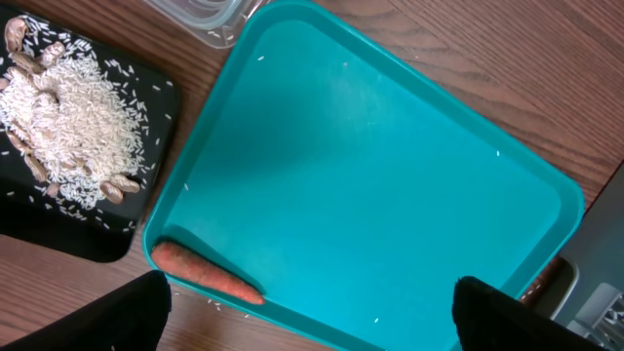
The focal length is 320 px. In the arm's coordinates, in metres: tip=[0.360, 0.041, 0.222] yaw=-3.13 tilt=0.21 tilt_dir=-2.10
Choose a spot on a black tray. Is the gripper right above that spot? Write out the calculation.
Black tray: at (37, 224)
Where the gripper would land: (286, 148)
Gap right in the image: about -0.240 m
Gap up in the image: about -0.071 m
Image right, in the arm's axes = (cos(yaw), sin(yaw)) = (cos(-3.13), sin(-3.13)) = (-1.000, -0.012)
Image up, in the arm's axes = (-sin(yaw), cos(yaw)) = (0.012, -1.000)
Move = gap right * image right + gap up * image up = -0.240 * (-1.000, -0.012) + (-0.071) * (0.012, -1.000) = (0.239, 0.074) m
New position = tip + move = (0.360, 0.041) + (0.239, 0.074) = (0.599, 0.115) m
Distance to move = sqrt(0.239^2 + 0.074^2) = 0.250 m
Lined up (within 0.02 m)? 0.250 >= 0.02, so no
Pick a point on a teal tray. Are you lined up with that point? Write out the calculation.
Teal tray: at (365, 196)
Where the gripper would land: (286, 148)
Gap right in the image: about 0.080 m
Gap up in the image: about -0.052 m
Image right, in the arm's axes = (cos(yaw), sin(yaw)) = (cos(-3.13), sin(-3.13)) = (-1.000, -0.012)
Image up, in the arm's axes = (-sin(yaw), cos(yaw)) = (0.012, -1.000)
Move = gap right * image right + gap up * image up = 0.080 * (-1.000, -0.012) + (-0.052) * (0.012, -1.000) = (-0.081, 0.051) m
New position = tip + move = (0.360, 0.041) + (-0.081, 0.051) = (0.279, 0.092) m
Distance to move = sqrt((-0.081)^2 + 0.051^2) = 0.096 m
Lined up (within 0.02 m)? 0.096 >= 0.02, so no
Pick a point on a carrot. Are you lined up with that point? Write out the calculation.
Carrot: at (176, 259)
Where the gripper would land: (286, 148)
Gap right in the image: about -0.109 m
Gap up in the image: about -0.105 m
Image right, in the arm's axes = (cos(yaw), sin(yaw)) = (cos(-3.13), sin(-3.13)) = (-1.000, -0.012)
Image up, in the arm's axes = (-sin(yaw), cos(yaw)) = (0.012, -1.000)
Move = gap right * image right + gap up * image up = -0.109 * (-1.000, -0.012) + (-0.105) * (0.012, -1.000) = (0.108, 0.106) m
New position = tip + move = (0.360, 0.041) + (0.108, 0.106) = (0.468, 0.147) m
Distance to move = sqrt(0.108^2 + 0.106^2) = 0.151 m
Lined up (within 0.02 m)? 0.151 >= 0.02, so no
